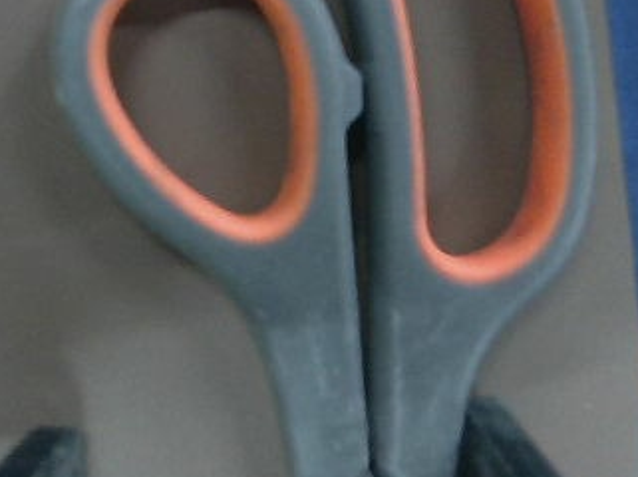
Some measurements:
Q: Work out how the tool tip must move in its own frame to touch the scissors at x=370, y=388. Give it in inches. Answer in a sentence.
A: The move is 0.6 inches right, 0.8 inches up and 0.8 inches back.
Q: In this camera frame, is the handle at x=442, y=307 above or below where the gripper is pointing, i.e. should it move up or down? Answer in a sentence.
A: It has to go up to point at the handle at x=442, y=307.
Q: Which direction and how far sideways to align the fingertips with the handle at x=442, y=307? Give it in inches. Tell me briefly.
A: Estimate: 1.0 inches right.
